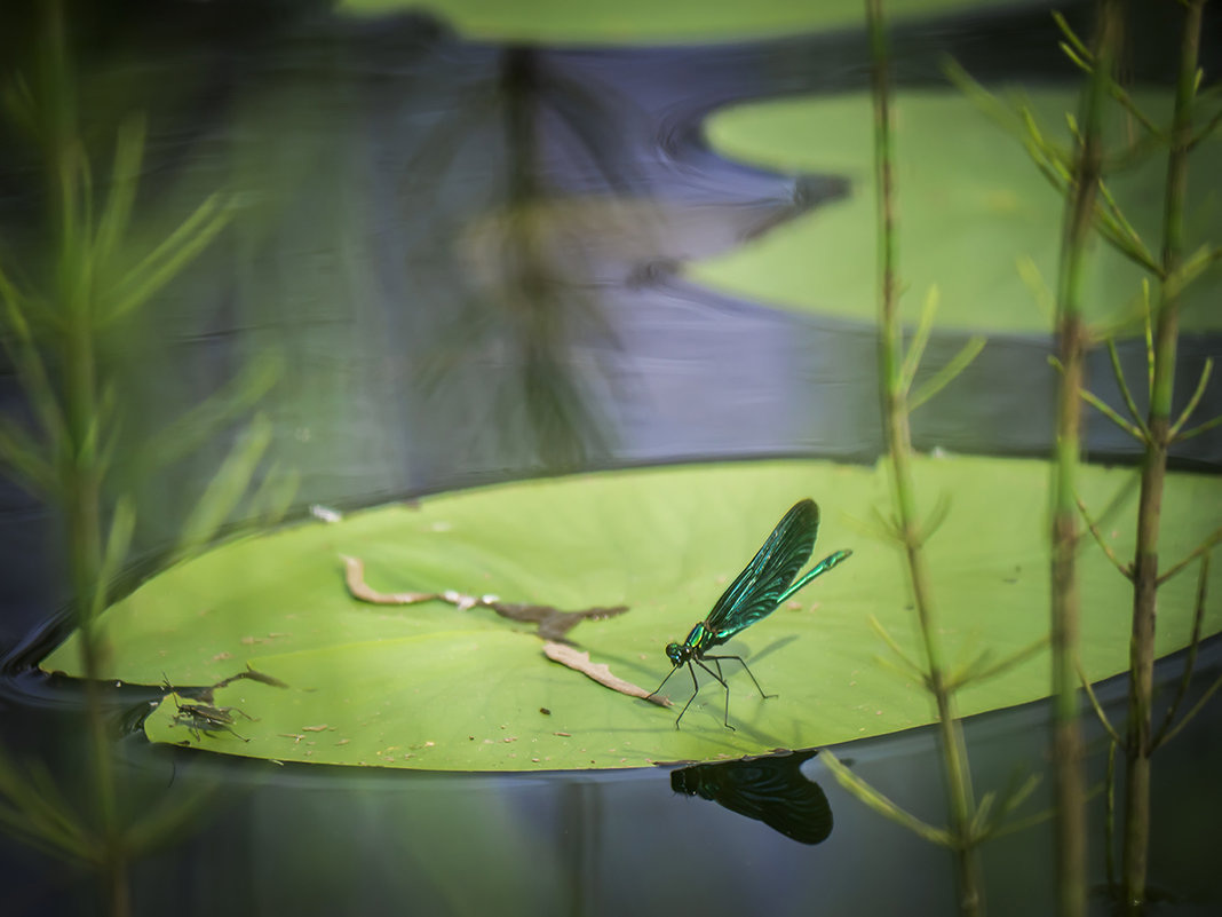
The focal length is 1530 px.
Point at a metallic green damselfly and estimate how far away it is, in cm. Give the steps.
Position in the image: (753, 598)
Edges: (675, 725), (816, 505)
Size in pixels = sqrt((816 - 675)^2 + (725 - 505)^2) = 261 px
Physical size ≈ 5.7 cm
Distance from the camera = focal length * physical size / size in pixels = 1530 * 5.7 / 261 = 33.4 cm
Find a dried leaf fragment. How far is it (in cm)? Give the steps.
Position in the image: (597, 671)
Edges: (542, 645), (668, 705)
Size in pixels = sqrt((668 - 542)^2 + (705 - 645)^2) = 140 px
Physical size ≈ 3.1 cm
Distance from the camera = focal length * physical size / size in pixels = 1530 * 3.1 / 140 = 33.9 cm
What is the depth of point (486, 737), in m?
0.32
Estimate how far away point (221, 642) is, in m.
0.37
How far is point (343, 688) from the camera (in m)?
0.34
